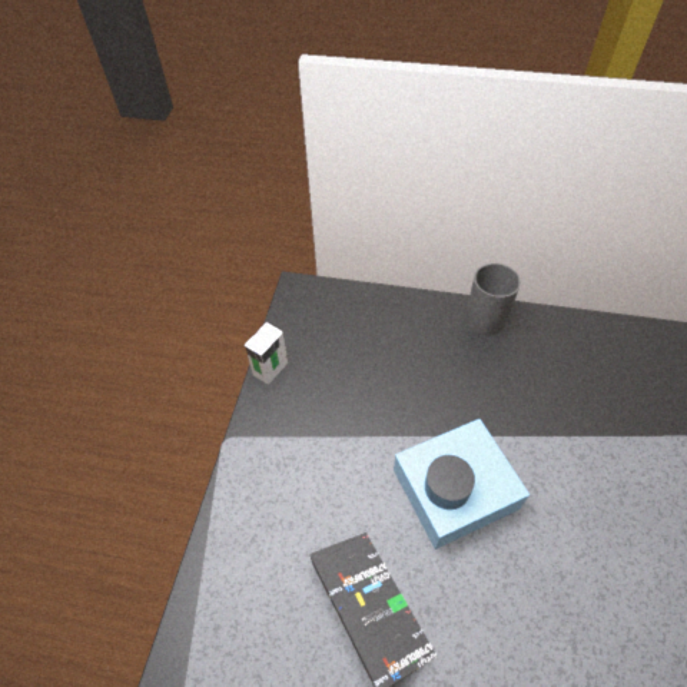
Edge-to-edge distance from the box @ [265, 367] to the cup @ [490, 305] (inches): 10
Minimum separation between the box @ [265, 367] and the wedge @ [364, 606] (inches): 9
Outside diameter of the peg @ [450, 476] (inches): 2
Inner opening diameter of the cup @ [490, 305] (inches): 2
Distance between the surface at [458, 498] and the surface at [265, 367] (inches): 11
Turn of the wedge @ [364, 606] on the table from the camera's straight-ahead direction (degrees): 27
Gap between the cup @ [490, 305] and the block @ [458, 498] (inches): 6
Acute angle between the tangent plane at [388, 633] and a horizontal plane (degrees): 28
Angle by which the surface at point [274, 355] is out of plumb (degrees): 0
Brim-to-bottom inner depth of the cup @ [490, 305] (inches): 3
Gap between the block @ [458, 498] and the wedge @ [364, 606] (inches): 2
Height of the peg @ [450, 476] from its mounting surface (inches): 1
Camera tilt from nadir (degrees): 36
